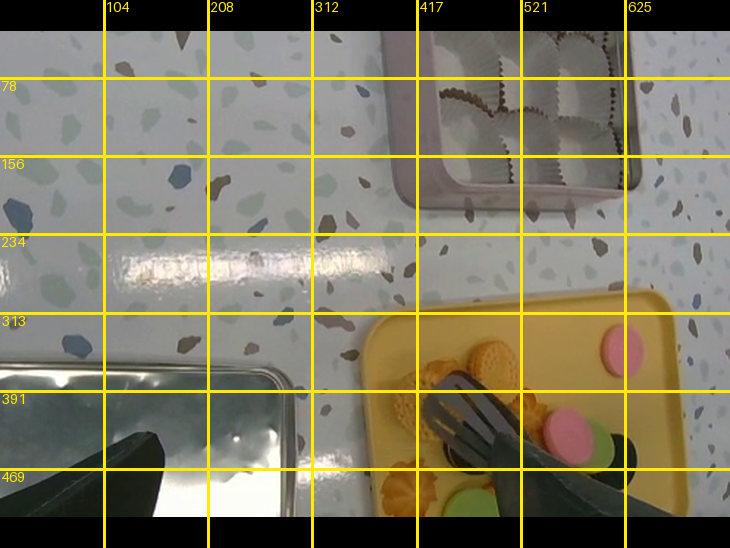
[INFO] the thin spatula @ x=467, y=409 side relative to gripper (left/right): right
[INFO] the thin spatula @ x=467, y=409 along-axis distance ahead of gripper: 0.142 meters
